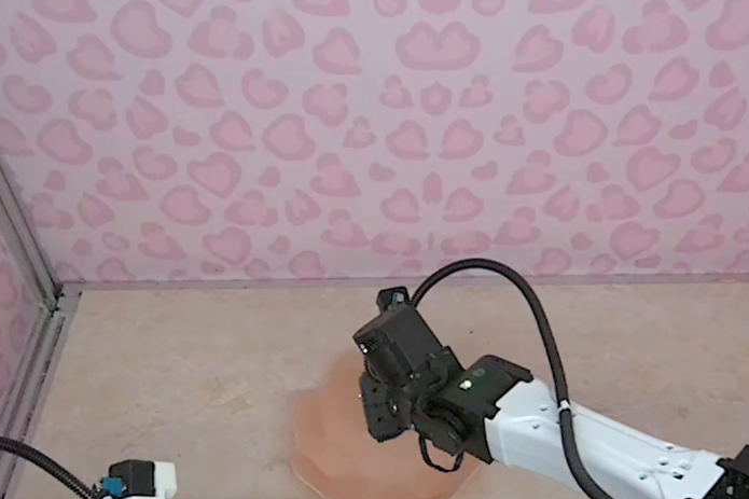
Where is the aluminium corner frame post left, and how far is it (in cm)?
(14, 199), 113.2 cm
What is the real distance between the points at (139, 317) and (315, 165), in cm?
34.9
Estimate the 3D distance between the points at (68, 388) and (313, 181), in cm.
44.9
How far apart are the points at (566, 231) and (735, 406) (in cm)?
34.5
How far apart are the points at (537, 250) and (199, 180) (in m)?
0.507
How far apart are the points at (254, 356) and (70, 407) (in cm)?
25.8
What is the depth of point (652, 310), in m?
1.202
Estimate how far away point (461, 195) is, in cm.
115.2
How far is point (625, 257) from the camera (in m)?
1.244
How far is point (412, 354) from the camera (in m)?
0.707
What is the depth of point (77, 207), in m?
1.163
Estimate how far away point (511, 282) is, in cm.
74.8
